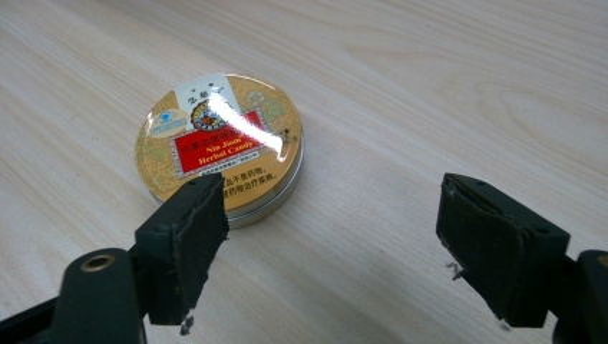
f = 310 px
Which sits closer to the camera, pixel (59, 49) or pixel (98, 240), in this frame?
Pixel (98, 240), by the look of it.
How far from the camera would you say pixel (303, 293) is? I need it in millimetres.
Looks like 123 mm.
Depth to pixel (396, 316), please. I need it in millimetres.
119 mm, roughly.
Straight-line distance, pixel (98, 240) to pixel (59, 49)? I need it in millimetres.
Around 135 mm, point to point.
